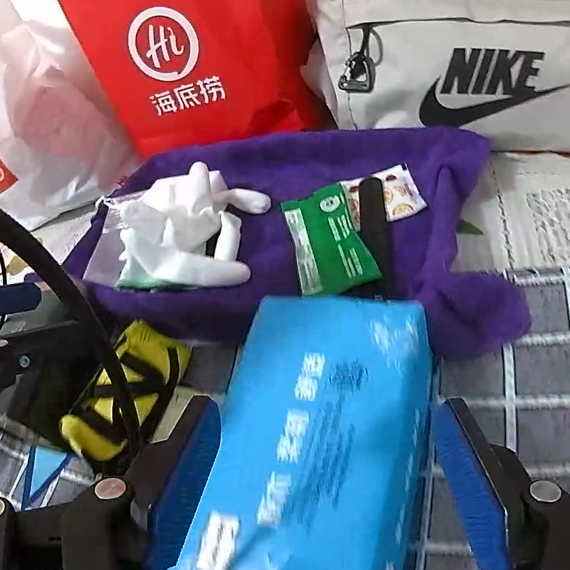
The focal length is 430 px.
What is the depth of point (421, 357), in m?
0.196
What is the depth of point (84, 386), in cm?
28.0
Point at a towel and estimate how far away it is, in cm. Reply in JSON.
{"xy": [476, 313], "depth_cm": 23.5}
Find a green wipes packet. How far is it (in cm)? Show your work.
Location: (333, 257)
Opposite edges: (295, 254), (355, 231)
Size in the image = sqrt((355 - 295)^2 + (254 - 231)^2) = 64 px
Real size ≈ 4.8 cm
Depth = focal length * real size / size in the image = 430 * 4.8 / 64 = 32.2 cm
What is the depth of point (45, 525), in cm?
6.2
